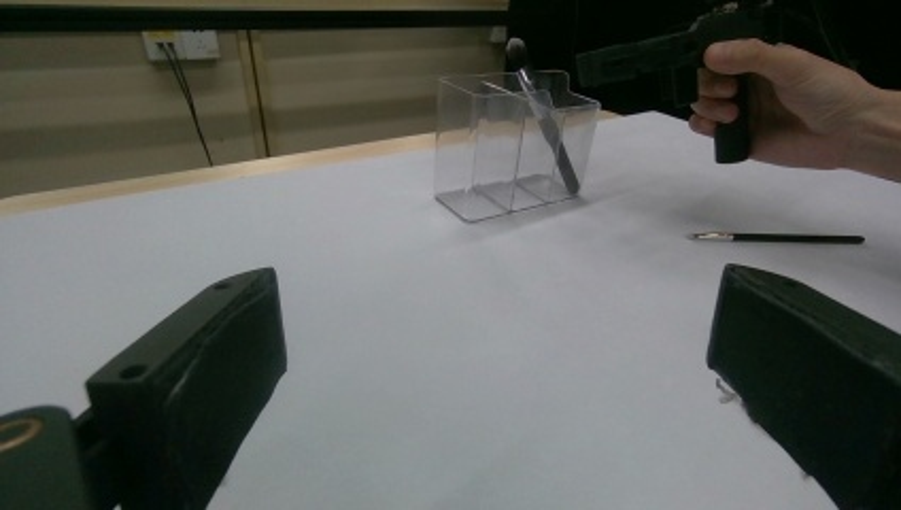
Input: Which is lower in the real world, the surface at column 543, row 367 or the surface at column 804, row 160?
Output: The surface at column 543, row 367
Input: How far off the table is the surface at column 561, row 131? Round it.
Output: 7 cm
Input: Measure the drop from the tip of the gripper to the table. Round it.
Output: 11 cm
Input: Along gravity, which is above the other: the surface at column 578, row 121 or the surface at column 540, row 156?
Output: The surface at column 578, row 121
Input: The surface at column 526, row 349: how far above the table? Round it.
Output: 0 cm
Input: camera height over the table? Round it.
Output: 17 cm
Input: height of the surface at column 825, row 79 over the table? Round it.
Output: 12 cm
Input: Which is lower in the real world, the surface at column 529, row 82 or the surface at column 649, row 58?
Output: The surface at column 529, row 82
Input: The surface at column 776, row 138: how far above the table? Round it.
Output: 8 cm
